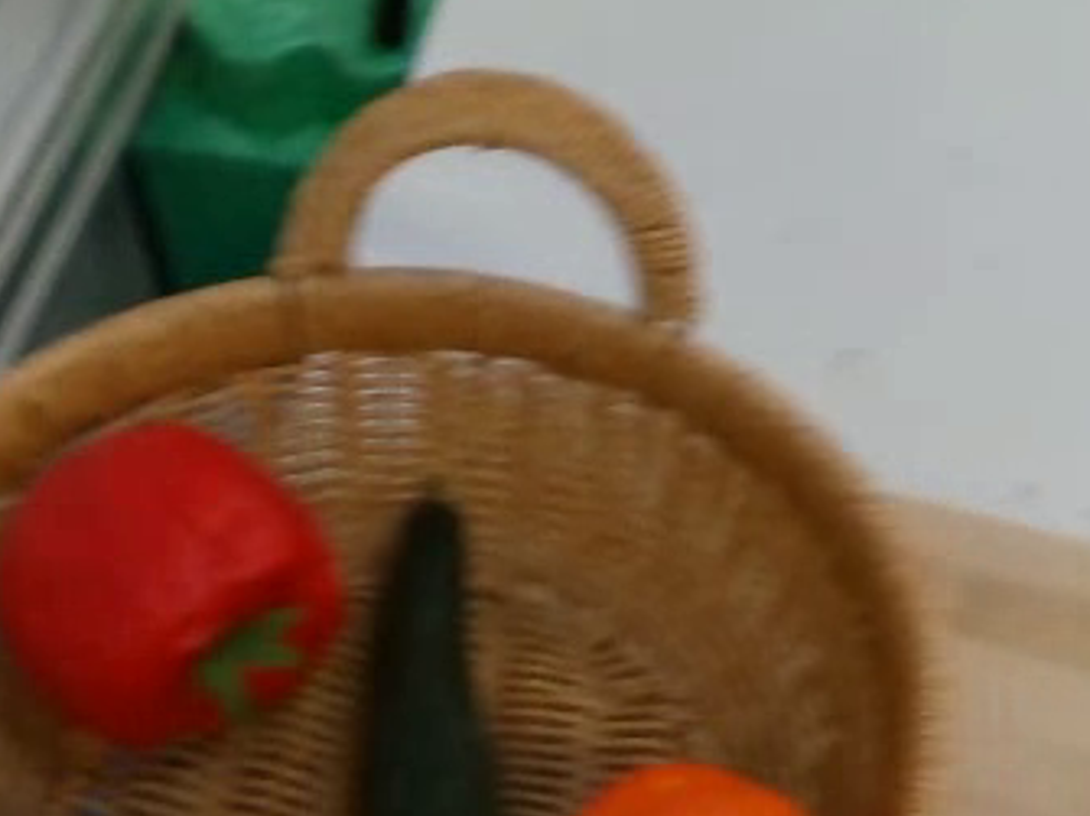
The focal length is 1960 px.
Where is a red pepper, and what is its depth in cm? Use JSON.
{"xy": [164, 580], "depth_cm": 44.5}
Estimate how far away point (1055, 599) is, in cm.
54.8
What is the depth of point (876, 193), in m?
0.657
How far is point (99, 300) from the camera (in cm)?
77.3
